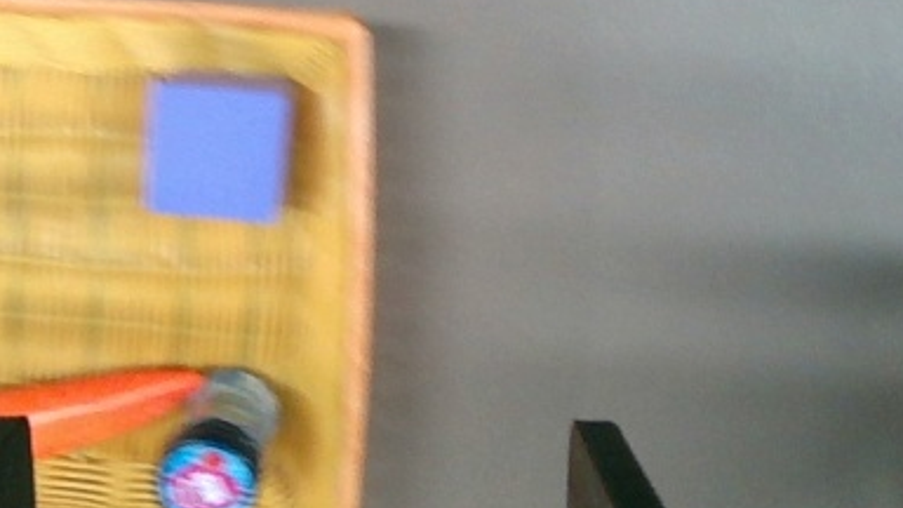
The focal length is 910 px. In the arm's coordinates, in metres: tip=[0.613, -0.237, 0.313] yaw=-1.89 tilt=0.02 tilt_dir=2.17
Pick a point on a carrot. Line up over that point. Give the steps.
Carrot: at (59, 408)
Going straight down, the gripper lands at: (343, 206)
Gap right in the image ≈ -0.151 m
Gap up in the image ≈ -0.111 m
Image right, in the arm's axes = (cos(yaw), sin(yaw)) = (cos(-1.89), sin(-1.89)) = (-0.314, -0.949)
Image up, in the arm's axes = (-sin(yaw), cos(yaw)) = (0.949, -0.314)
Move = gap right × image right + gap up × image up = -0.151 × (-0.314, -0.949) + (-0.111) × (0.949, -0.314) = (-0.058, 0.178) m
New position = tip + move = (0.613, -0.237) + (-0.058, 0.178) = (0.555, -0.059) m
Distance to move = √((-0.058)² + 0.178²) = 0.187 m
Lined up before moving (within 0.02 m)? 0.187 ≥ 0.02, so no
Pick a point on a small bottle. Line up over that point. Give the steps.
Small bottle: at (210, 462)
Going straight down, the gripper lands at: (343, 206)
Gap right in the image ≈ -0.062 m
Gap up in the image ≈ -0.112 m
Image right, in the arm's axes = (cos(yaw), sin(yaw)) = (cos(-1.89), sin(-1.89)) = (-0.314, -0.949)
Image up, in the arm's axes = (-sin(yaw), cos(yaw)) = (0.949, -0.314)
Move = gap right × image right + gap up × image up = -0.062 × (-0.314, -0.949) + (-0.112) × (0.949, -0.314) = (-0.087, 0.094) m
New position = tip + move = (0.613, -0.237) + (-0.087, 0.094) = (0.526, -0.143) m
Distance to move = √((-0.087)² + 0.094²) = 0.128 m
Lined up before moving (within 0.02 m)? 0.128 ≥ 0.02, so no
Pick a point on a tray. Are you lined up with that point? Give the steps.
Tray: at (346, 311)
Going straight down, the gripper lands at: (343, 206)
Gap right in the image ≈ 0.001 m
Gap up in the image ≈ -0.050 m
Image right, in the arm's axes = (cos(yaw), sin(yaw)) = (cos(-1.89), sin(-1.89)) = (-0.314, -0.949)
Image up, in the arm's axes = (-sin(yaw), cos(yaw)) = (0.949, -0.314)
Move = gap right × image right + gap up × image up = 0.001 × (-0.314, -0.949) + (-0.050) × (0.949, -0.314) = (-0.048, 0.015) m
New position = tip + move = (0.613, -0.237) + (-0.048, 0.015) = (0.565, -0.222) m
Distance to move = √((-0.048)² + 0.015²) = 0.050 m
Lined up (within 0.02 m)? 0.050 ≥ 0.02, so no
